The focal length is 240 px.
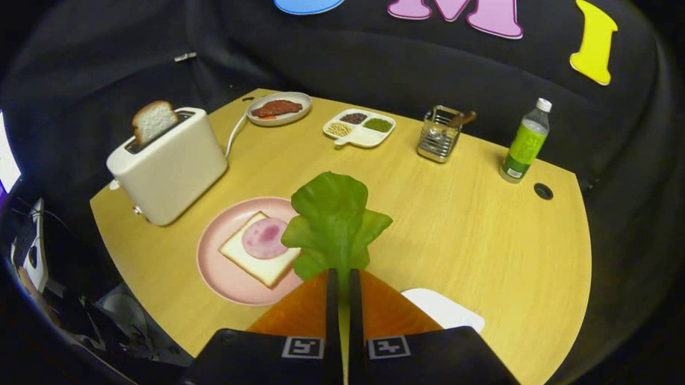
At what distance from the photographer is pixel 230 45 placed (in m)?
0.748

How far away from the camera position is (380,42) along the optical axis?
0.547 m

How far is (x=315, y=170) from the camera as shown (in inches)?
19.31

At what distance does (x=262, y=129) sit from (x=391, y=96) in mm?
391

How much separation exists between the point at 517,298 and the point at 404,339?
33.0 centimetres

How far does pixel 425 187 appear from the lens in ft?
1.463

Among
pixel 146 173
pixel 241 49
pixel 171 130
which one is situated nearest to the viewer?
pixel 146 173

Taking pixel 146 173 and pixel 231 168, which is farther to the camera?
pixel 231 168

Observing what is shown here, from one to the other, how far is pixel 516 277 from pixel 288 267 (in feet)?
1.124

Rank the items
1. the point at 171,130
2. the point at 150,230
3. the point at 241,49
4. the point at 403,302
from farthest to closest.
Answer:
1. the point at 241,49
2. the point at 150,230
3. the point at 171,130
4. the point at 403,302

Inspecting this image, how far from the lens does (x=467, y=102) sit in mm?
570

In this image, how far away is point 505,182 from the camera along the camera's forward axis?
44.3 centimetres

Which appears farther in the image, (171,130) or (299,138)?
(299,138)

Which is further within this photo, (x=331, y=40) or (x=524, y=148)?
(x=331, y=40)

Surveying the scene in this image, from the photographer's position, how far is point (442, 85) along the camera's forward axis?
0.568 m

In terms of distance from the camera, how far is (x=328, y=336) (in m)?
0.079

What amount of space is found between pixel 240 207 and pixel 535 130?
567 millimetres

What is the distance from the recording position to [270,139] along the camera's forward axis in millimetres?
580

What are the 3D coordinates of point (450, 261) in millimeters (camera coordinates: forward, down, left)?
(329, 121, -161)

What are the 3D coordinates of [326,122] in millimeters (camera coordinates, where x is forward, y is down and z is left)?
(631, -214, 43)

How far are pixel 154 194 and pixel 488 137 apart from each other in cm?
83.0

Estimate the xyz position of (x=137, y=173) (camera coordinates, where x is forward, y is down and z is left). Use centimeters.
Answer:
(28.8, -2.7, 32.8)

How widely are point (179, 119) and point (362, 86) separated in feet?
1.743
